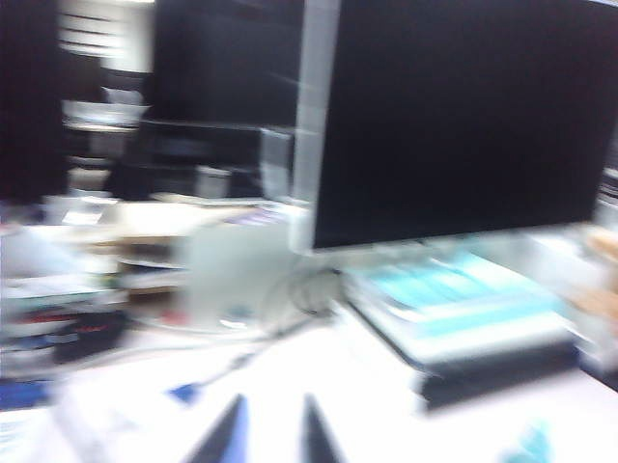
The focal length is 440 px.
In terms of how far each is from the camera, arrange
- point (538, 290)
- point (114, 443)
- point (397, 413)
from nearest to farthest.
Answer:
point (114, 443), point (397, 413), point (538, 290)

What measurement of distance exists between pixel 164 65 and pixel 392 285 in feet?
1.656

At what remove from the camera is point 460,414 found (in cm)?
51.1

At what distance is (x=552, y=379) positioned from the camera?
1.940 ft

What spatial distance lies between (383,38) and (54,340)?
1.716ft

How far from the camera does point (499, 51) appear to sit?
515 millimetres

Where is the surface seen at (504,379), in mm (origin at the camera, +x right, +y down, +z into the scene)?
(235, 185, 553)

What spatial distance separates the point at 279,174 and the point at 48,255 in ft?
1.281

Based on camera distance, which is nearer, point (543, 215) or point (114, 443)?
point (114, 443)

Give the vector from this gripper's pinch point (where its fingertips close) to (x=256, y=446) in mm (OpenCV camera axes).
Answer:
(-52, 177, 349)

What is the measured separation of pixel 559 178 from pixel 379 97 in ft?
1.098

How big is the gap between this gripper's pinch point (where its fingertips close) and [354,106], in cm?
40.2

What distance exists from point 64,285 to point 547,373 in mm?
666

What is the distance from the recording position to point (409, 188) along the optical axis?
521 millimetres

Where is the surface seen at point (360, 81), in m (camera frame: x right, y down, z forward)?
(0.044, -0.155, 0.449)

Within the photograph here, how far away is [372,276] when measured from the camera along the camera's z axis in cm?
63.0

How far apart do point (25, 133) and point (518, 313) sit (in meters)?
0.697

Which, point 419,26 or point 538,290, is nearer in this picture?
point 419,26

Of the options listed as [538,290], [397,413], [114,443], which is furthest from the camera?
[538,290]

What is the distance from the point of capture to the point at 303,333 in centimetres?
66.0

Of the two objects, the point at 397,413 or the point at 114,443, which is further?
the point at 397,413

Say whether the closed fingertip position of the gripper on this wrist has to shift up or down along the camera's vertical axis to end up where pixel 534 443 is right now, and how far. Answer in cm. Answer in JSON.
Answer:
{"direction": "down", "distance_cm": 13.2}

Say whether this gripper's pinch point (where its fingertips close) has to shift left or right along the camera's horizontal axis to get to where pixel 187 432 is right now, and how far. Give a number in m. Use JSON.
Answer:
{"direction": "left", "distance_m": 0.124}

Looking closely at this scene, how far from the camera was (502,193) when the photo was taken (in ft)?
1.942

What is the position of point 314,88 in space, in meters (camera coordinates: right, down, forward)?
(-0.003, -0.144, 0.438)

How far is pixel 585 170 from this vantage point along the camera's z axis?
2.142 feet

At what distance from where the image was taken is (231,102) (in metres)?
0.769
